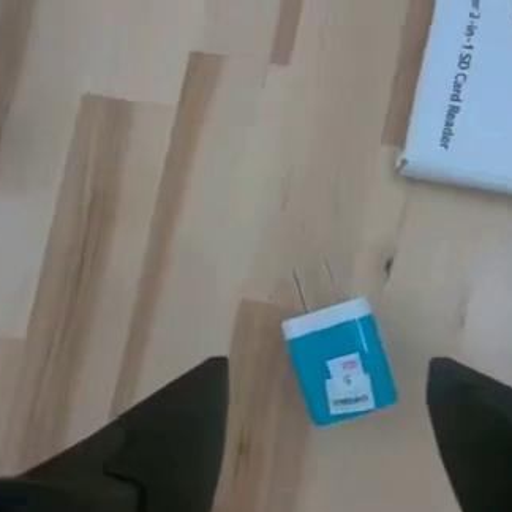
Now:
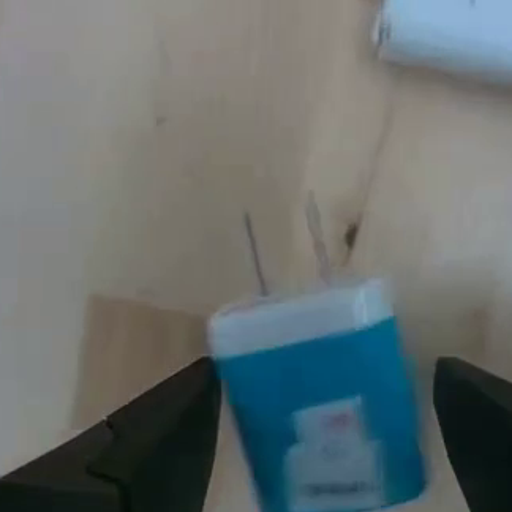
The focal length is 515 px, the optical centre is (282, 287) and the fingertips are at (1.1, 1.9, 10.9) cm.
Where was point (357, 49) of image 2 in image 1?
[388, 170]
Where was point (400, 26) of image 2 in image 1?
[411, 159]
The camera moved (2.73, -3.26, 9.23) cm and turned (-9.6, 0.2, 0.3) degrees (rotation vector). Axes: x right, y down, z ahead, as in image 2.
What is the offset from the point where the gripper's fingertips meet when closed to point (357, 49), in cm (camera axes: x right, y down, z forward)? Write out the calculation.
Same point in image 1: (388, 170)
Lens distortion: small
With the camera's turn undone = (388, 170) rotated by (9.6, -0.2, -0.3) degrees = (391, 74)
Shift in x = 391 - 357 = 34 px
Pixels from centre = 391 - 282 = 109 px
Depth = (focal length × move right - pixels from centre × move ahead) / shift = (515 × 2.73 - 109 × 9.23) / 34 = (1405.95 - 1006.07) / 34 = 399.88 / 34 = 11.8 cm
Right of the camera = (x - centre x) × depth / focal length = (357 - 282) × 11.8 / 515 = 1.7 cm
Down from the camera = (y - centre y) × depth / focal length = (49 - 287) × 11.8 / 515 = -5.5 cm
From the fingertips = (right, down, depth) - fingertips = (1.7, -5.5, 11.8) - (1.1, 1.9, 10.9) = (0.6, -7.4, 0.9) cm
Between the fingers? no
